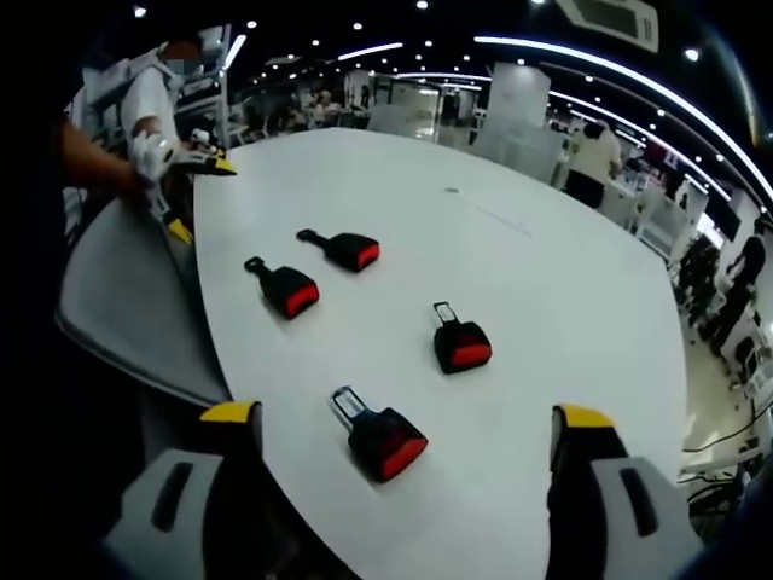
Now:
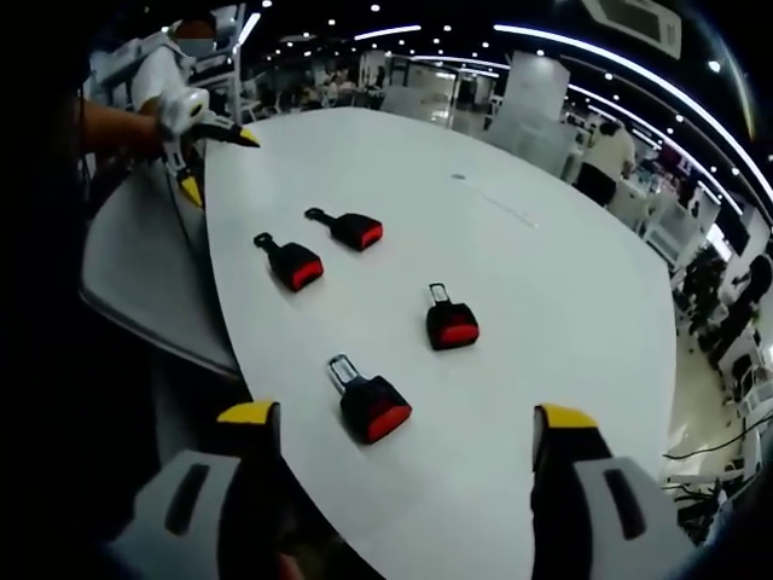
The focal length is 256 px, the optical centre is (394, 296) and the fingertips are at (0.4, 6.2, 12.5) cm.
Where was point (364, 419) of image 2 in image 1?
[376, 457]
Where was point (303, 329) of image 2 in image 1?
[301, 359]
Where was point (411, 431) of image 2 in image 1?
[427, 463]
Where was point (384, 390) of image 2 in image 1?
[396, 423]
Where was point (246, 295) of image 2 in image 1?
[239, 324]
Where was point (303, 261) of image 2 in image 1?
[298, 286]
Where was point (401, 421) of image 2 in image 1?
[417, 454]
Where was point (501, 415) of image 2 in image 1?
[521, 434]
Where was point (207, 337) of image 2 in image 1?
[199, 373]
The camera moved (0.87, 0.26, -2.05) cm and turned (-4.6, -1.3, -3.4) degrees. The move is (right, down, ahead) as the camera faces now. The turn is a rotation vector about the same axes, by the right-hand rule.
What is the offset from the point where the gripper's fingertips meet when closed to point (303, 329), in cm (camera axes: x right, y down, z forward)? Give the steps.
In image 1: (301, 359)
Lens distortion: small
Without the rotation = (301, 359) rotated by (4.6, 1.3, 3.4) degrees = (306, 332)
Disparity in x = 306 − 303 = 3 px, too small to triangulate
Depth ≈ 27.2 cm
Right of the camera ≈ -10.2 cm
Down from the camera ≈ 3.6 cm
From the fingertips = (right, down, depth) − fingertips = (-10.2, 3.6, 27.2) − (0.4, 6.2, 12.5) = (-10.6, -2.6, 14.7) cm
Between the fingers? no
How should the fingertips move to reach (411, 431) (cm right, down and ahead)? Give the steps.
In image 1: (427, 463)
Lens distortion: too large to triangulate
Depth ≈ 21.1 cm
Right of the camera ≈ 1.5 cm
Down from the camera ≈ 12.4 cm
From the fingertips = (right, down, depth) − fingertips = (1.5, 12.4, 21.1) − (0.4, 6.2, 12.5) = (1.1, 6.2, 8.6) cm
Between the fingers? no
